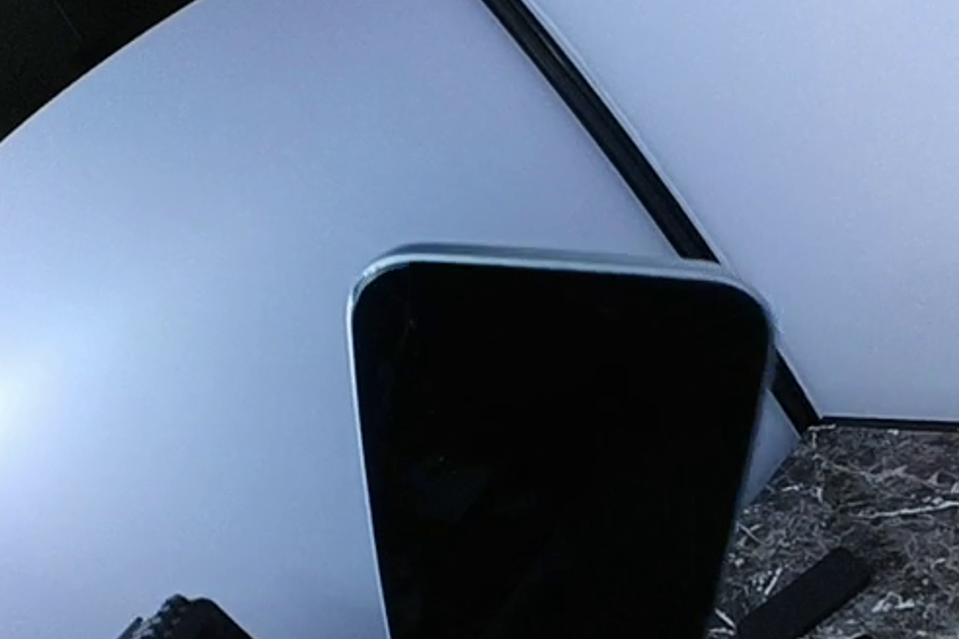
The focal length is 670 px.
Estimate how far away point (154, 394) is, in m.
0.61
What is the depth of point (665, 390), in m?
0.11
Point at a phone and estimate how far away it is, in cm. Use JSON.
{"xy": [558, 404], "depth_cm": 11.4}
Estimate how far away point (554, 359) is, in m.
0.11
